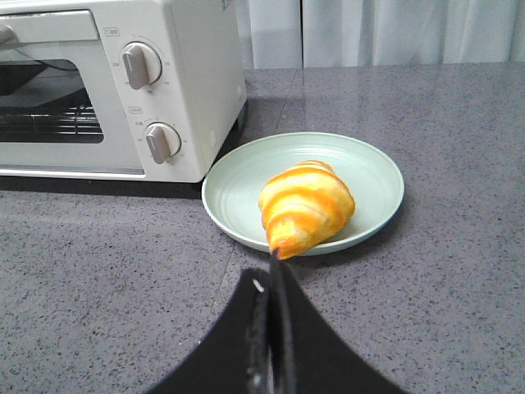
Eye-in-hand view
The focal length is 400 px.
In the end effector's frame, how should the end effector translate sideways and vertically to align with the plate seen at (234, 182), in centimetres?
3.3 left / 7.7 down

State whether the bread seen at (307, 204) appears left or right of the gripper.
right

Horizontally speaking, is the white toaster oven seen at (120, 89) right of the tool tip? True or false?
false

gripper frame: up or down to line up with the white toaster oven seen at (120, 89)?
up

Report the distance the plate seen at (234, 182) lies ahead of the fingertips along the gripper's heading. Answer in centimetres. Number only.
31.1

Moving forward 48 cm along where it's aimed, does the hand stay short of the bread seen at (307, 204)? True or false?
false

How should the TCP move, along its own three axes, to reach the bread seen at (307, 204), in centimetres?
3.3 right / 5.3 down / 19.4 forward

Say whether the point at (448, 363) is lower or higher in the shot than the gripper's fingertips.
lower

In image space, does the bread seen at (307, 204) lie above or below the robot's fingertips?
above

